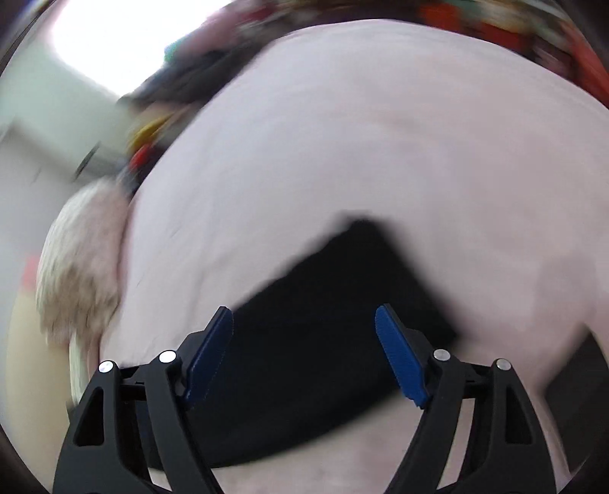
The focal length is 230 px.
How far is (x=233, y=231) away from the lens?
334mm

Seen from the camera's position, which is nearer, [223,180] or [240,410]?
[240,410]

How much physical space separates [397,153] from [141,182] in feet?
5.868

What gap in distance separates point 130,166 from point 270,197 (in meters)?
1.668

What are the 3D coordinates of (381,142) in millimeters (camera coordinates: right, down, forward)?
(90, -125, 243)

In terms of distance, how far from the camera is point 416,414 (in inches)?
4.97

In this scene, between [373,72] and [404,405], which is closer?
[404,405]

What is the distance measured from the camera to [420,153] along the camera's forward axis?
207 mm

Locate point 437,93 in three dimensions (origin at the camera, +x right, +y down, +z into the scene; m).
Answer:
(0.173, -0.202, 0.216)

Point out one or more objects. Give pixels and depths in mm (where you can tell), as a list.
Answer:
- floral pillow (79, 274)
- pants (331, 326): 197 mm
- bed sheet (342, 133): 286 mm

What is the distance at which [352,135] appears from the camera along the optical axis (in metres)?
0.274

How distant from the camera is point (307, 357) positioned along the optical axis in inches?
7.77

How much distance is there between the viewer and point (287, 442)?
16.8 centimetres

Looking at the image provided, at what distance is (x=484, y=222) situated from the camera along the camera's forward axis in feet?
0.492

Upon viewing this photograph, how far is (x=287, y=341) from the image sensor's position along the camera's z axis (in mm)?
215

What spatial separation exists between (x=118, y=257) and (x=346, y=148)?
0.930 m

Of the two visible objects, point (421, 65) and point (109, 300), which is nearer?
point (421, 65)

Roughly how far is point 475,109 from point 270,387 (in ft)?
1.245
